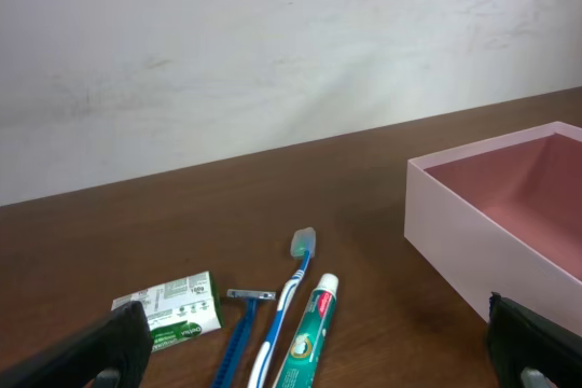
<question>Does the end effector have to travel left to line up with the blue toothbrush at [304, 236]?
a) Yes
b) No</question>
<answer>a</answer>
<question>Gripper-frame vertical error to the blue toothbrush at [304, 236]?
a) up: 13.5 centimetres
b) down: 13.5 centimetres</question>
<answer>b</answer>
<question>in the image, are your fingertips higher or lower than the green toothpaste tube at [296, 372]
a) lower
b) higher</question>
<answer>b</answer>
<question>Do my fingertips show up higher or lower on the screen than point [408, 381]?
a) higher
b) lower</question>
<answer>a</answer>
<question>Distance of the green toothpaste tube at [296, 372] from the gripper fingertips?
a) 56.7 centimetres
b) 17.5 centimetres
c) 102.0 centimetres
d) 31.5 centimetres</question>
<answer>b</answer>
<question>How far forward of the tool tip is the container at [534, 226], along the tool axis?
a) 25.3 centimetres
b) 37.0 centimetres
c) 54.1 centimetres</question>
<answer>a</answer>
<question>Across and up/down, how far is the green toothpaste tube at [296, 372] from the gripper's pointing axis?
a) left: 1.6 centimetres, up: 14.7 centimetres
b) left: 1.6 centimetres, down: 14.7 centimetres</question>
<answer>b</answer>
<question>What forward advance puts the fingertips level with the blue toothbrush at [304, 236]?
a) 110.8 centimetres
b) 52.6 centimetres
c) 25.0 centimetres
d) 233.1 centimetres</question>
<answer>c</answer>
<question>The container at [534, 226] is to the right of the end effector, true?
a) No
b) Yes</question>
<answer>b</answer>
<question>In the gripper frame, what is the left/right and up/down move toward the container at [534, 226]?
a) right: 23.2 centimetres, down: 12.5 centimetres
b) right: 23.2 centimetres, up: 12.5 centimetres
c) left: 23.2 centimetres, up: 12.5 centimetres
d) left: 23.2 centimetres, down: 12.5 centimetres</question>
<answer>a</answer>
